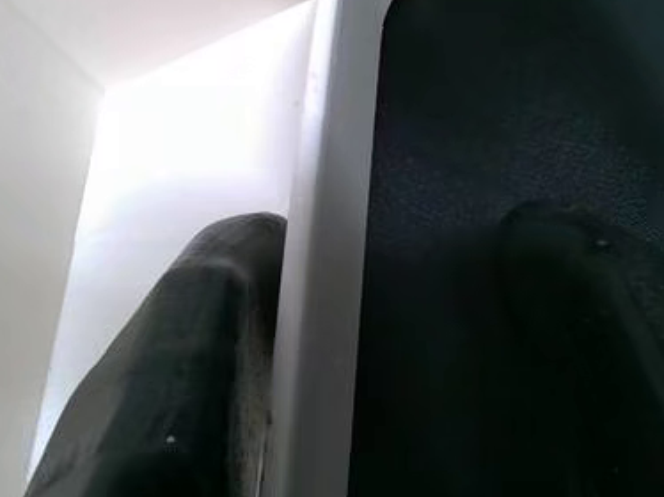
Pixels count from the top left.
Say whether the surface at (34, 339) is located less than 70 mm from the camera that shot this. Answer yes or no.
no
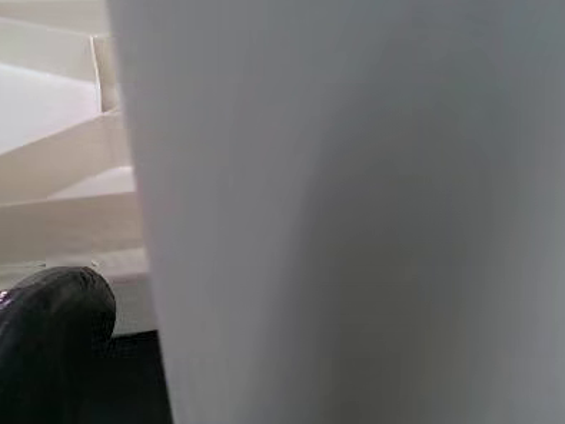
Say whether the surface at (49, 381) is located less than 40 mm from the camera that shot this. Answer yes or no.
no
